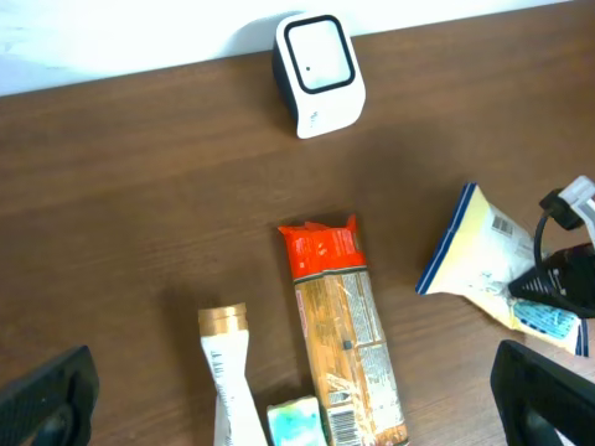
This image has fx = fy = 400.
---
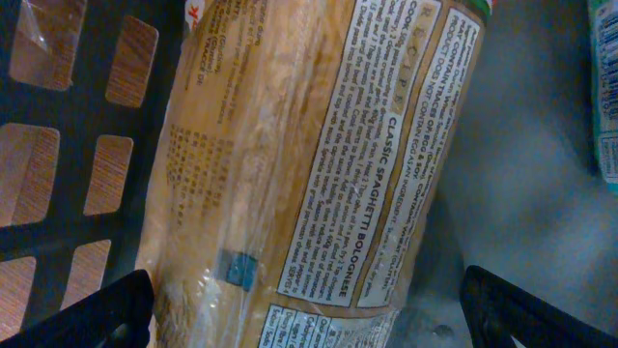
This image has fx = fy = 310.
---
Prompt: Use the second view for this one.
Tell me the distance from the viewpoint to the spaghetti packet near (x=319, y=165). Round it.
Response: The range from the camera to the spaghetti packet near (x=319, y=165) is 7 cm.

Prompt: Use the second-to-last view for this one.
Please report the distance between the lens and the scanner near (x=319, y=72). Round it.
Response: The camera sees the scanner near (x=319, y=72) at a depth of 47 cm.

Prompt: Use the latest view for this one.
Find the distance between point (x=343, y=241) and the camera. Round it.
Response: Along the camera's viewing axis, point (x=343, y=241) is 7 cm out.

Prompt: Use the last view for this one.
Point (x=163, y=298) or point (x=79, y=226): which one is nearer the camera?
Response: Of point (x=163, y=298) and point (x=79, y=226), the one in front from the camera's view is point (x=163, y=298).

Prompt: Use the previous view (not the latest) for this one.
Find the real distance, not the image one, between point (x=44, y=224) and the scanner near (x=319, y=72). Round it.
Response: From point (x=44, y=224) to the scanner near (x=319, y=72) it is 35 cm.

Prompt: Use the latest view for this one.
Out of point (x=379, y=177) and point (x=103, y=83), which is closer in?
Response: Of point (x=103, y=83) and point (x=379, y=177), the one nearer the lens is point (x=379, y=177).

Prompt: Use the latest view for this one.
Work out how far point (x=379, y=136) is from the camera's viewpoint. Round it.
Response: Relative to the camera, point (x=379, y=136) sits at a depth of 7 cm.

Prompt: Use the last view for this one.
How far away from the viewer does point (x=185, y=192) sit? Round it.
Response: Point (x=185, y=192) lies at roughly 8 cm from the camera.

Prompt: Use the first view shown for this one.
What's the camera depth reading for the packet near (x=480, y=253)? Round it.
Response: Looking through the camera, the packet near (x=480, y=253) is about 47 cm away.

